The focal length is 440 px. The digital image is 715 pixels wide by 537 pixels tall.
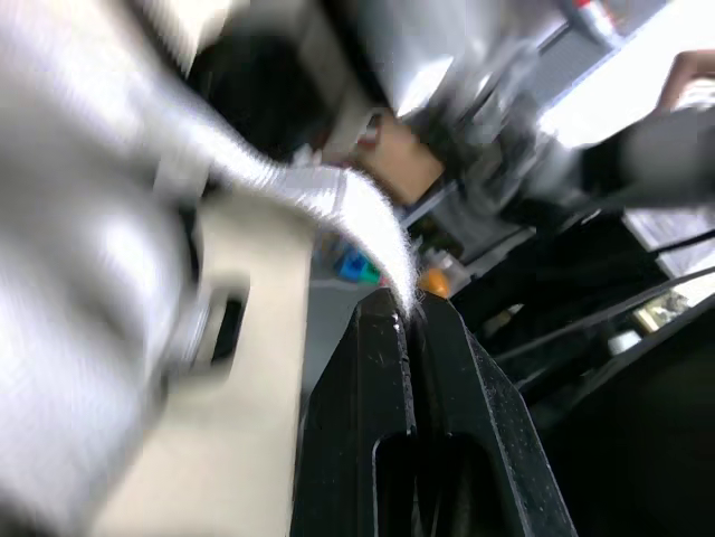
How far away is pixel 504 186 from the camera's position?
0.267 metres

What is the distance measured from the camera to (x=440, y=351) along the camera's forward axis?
6.8cm

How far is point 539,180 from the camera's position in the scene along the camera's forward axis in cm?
26.4

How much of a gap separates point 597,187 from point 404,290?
0.238 metres

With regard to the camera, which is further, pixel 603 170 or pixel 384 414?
pixel 603 170

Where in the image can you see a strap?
[334,195]

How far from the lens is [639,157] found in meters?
0.255

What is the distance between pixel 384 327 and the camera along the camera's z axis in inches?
2.87

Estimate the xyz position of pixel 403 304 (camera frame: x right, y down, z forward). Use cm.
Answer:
(0.8, 0.7, 8.0)

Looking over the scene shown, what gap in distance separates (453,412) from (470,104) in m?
0.216

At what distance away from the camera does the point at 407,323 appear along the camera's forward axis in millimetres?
78

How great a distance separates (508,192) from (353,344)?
0.747ft

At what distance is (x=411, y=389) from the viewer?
0.063m

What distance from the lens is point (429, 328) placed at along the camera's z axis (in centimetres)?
7.3

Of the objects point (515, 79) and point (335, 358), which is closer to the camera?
point (335, 358)

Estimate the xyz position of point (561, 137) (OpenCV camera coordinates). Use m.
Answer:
(0.120, -0.077, 0.259)
